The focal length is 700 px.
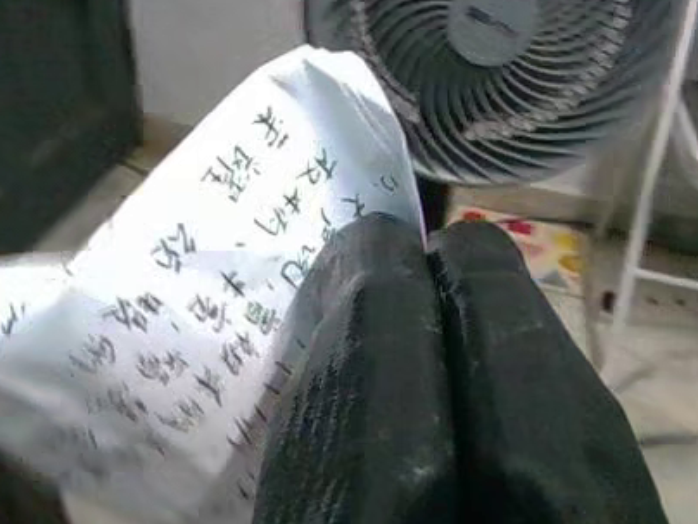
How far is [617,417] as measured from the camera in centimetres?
6.4

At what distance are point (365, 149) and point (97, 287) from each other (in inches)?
1.60

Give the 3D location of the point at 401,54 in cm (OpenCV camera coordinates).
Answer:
(3.8, -14.8, 49.2)

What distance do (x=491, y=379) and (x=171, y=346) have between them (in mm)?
49

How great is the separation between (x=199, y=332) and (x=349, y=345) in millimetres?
38

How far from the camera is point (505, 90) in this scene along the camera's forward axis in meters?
0.494

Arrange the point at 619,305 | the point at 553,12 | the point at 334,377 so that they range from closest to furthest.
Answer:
1. the point at 334,377
2. the point at 553,12
3. the point at 619,305

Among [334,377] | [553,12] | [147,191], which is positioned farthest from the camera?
[553,12]

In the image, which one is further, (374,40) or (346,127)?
(374,40)

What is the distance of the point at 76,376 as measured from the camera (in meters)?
0.093

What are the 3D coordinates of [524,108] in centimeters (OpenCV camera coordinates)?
(12.7, -11.2, 50.2)

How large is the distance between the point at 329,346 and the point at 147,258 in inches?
1.45

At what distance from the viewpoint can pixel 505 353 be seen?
0.211 ft

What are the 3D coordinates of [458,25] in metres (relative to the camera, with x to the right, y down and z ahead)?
(0.075, -0.162, 0.469)

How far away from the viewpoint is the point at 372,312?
6.7cm

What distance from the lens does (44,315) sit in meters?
0.090

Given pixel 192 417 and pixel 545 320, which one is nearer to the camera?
pixel 545 320

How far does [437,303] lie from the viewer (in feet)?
0.251

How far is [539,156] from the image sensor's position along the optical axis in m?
0.515

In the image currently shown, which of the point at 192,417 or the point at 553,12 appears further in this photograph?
the point at 553,12

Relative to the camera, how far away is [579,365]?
0.066 metres
